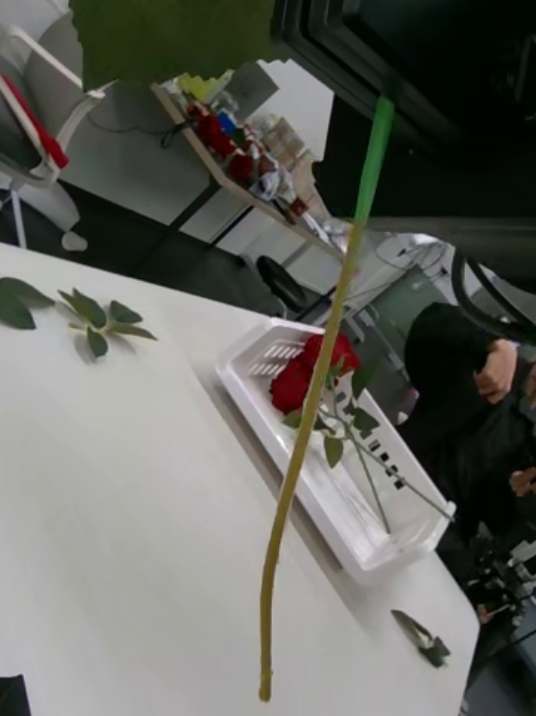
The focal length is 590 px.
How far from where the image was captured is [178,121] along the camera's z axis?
2060mm

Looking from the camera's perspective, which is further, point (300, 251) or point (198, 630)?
point (300, 251)

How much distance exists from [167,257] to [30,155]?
1681 mm

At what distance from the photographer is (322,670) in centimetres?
56.9

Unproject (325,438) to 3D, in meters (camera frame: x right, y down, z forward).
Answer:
(0.092, 0.129, 0.917)

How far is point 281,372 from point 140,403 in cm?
31.2

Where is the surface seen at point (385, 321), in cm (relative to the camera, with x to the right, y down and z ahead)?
(121.1, -37.1, 600.9)

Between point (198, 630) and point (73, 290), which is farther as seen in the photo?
point (73, 290)

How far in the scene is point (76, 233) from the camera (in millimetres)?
2547

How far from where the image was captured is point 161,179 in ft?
10.133

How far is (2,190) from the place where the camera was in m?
2.198

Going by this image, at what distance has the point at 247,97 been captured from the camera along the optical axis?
8.780 ft

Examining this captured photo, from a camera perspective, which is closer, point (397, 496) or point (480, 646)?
point (397, 496)

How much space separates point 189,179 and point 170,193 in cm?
13.1

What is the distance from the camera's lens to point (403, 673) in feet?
2.254

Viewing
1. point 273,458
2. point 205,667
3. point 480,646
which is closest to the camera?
point 205,667

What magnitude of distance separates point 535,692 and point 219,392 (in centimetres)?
349.6

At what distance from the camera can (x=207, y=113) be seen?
2.146 metres

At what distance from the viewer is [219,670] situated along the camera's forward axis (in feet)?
1.523

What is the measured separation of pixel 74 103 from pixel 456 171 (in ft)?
5.167

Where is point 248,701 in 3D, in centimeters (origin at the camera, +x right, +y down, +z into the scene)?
(-1.6, 28.7, 46.5)

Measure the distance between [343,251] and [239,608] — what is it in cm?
282.4

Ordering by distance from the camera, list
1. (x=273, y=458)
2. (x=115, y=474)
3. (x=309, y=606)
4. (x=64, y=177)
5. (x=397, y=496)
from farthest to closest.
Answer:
(x=64, y=177) > (x=397, y=496) > (x=273, y=458) > (x=309, y=606) > (x=115, y=474)
